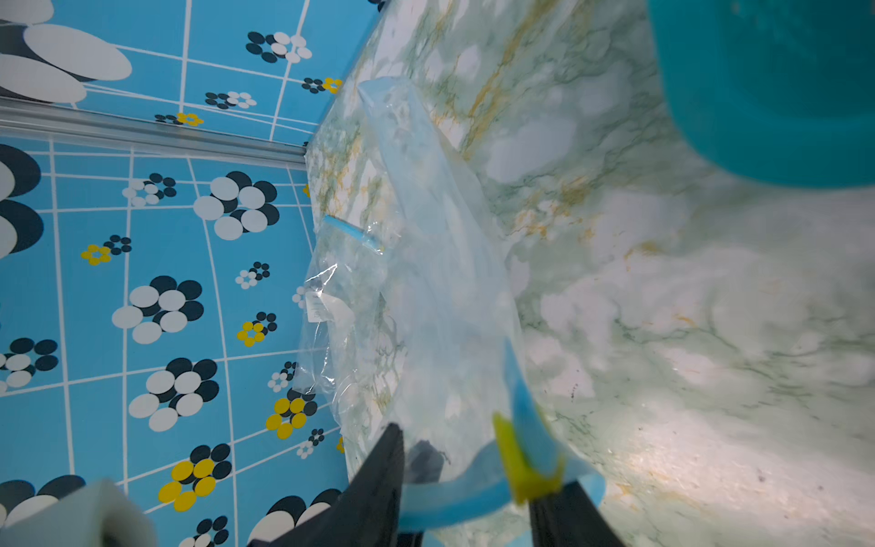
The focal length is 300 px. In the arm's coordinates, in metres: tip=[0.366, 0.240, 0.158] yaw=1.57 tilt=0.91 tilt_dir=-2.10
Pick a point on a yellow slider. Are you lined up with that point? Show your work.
Yellow slider: at (521, 465)
Spot straight below the gripper: (632, 345)
Error right in the picture ≈ 0.026 m (measured in the arm's xy plane; from this camera angle, the point appears left of the landing spot)
Error up in the picture ≈ 0.007 m (measured in the arm's xy plane; from this camera angle, the point appears below the landing spot)
Picture right, in the arm's axes = (cos(yaw), sin(yaw)) = (cos(1.57), sin(1.57)) = (0.001, 1.000)
Picture up, in the arm's axes = (-sin(yaw), cos(yaw)) = (-1.000, 0.001)
Move = error right × picture right + error up × picture up = 0.026 × (0.001, 1.000) + 0.007 × (-1.000, 0.001) = (-0.007, 0.026) m
New position = tip + move = (0.366, 0.240) + (-0.007, 0.026) = (0.359, 0.266) m
Distance to move = √((-0.007)² + 0.026²) = 0.027 m
Lined up (within 0.02 m)? 0.027 ≥ 0.02, so no
